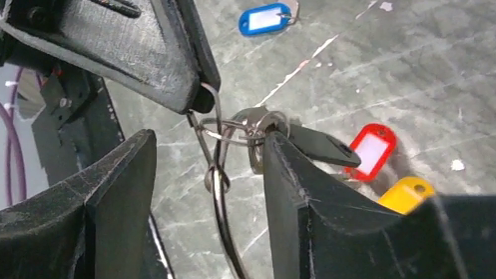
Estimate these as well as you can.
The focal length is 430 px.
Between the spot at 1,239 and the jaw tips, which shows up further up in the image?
The jaw tips are further up in the image.
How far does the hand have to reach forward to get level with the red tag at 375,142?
I'd say 2.3 inches.
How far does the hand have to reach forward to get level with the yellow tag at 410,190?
I'd say 1.2 inches.
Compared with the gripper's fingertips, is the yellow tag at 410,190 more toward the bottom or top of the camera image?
The yellow tag at 410,190 is closer to the bottom edge than the gripper's fingertips.
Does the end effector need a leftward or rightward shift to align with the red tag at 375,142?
Should be right.
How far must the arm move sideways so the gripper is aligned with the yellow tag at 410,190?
4.3 inches to the right to line up with the yellow tag at 410,190.
